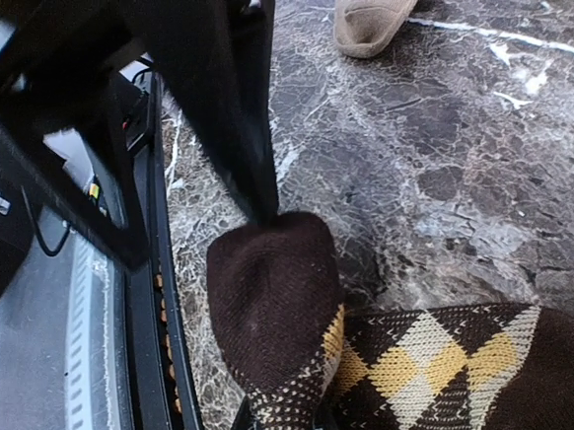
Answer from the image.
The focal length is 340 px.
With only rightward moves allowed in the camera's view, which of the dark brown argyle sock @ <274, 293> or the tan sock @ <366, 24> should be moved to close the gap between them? the dark brown argyle sock
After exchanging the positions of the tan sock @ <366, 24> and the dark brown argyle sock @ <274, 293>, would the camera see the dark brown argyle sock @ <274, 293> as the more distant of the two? yes
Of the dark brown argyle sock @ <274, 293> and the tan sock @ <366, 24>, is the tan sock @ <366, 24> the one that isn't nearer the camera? yes
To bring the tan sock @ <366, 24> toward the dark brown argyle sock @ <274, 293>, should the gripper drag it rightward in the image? no
